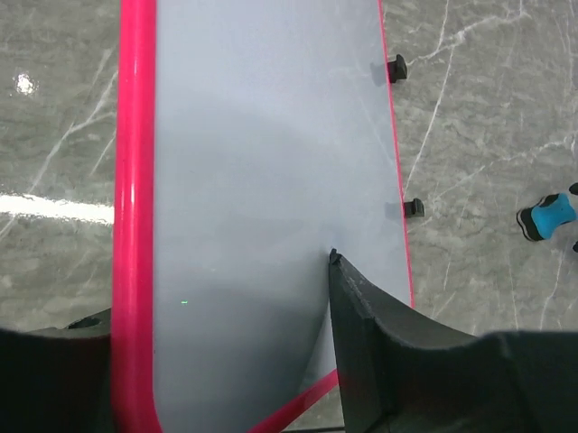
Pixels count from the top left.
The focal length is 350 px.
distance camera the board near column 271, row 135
From where the picture was taken, the board near column 271, row 135 is about 5.4 inches away.
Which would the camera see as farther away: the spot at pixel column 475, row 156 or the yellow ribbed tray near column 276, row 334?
I'd need a view that shows the yellow ribbed tray, and this one doesn't.
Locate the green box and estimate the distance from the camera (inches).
I'd need a view that shows the green box, and this one doesn't.
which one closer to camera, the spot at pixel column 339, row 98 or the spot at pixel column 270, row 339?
Of the spot at pixel column 339, row 98 and the spot at pixel column 270, row 339, the camera is closer to the spot at pixel column 270, row 339.
